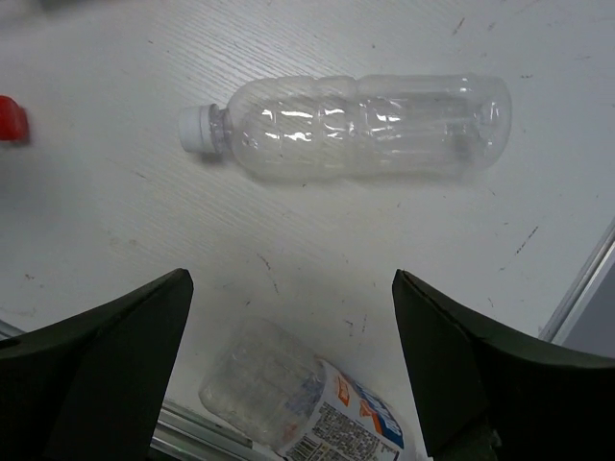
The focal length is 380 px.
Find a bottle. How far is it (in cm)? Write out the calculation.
Location: (295, 129)
Endpoints: (180, 130), (509, 125)
Apparent size = sqrt((509 - 180)^2 + (130 - 125)^2) = 329 px
Actual size: about 24.3 cm
Distance from the camera = focal length * actual size / apparent size = 380 * 24.3 / 329 = 28.1 cm
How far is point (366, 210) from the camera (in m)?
0.294
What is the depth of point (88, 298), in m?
0.297
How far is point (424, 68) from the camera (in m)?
0.280
